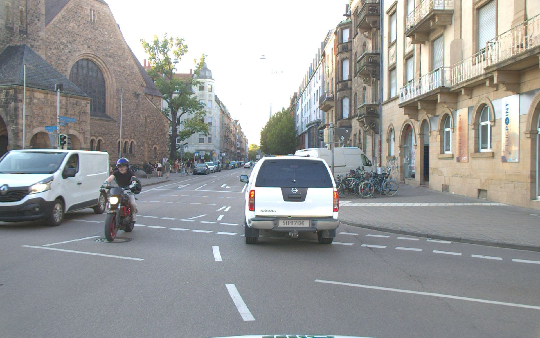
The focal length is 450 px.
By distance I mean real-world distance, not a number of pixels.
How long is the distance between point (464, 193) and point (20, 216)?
16562 mm

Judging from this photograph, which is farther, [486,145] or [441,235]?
[486,145]

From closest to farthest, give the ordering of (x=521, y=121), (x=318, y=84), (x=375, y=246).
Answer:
(x=375, y=246) < (x=521, y=121) < (x=318, y=84)

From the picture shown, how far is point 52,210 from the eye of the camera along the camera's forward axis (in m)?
11.5

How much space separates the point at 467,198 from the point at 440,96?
5.03 m

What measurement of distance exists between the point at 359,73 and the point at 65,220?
28.7 metres

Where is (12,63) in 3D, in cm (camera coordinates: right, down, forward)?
(-2101, -782, 3648)

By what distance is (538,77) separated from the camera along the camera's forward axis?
569 inches

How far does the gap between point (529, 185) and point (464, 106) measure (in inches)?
220

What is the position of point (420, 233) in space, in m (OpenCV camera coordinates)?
(3.55, 1.56, 11.07)

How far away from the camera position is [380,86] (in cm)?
3331

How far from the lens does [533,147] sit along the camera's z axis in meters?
14.8

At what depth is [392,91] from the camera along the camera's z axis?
102ft

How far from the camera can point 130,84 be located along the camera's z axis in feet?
180

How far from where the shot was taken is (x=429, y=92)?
69.7 ft

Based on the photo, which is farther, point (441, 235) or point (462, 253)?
point (441, 235)

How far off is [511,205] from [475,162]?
13.3 ft

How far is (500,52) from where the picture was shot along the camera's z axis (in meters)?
15.0

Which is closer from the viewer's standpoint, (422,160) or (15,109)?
(422,160)

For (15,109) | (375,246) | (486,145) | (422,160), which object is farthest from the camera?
(15,109)

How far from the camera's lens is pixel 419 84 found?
74.5 ft

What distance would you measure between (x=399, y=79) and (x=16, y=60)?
29.7m

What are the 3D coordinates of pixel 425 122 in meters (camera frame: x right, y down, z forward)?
(8.32, -2.31, 25.05)
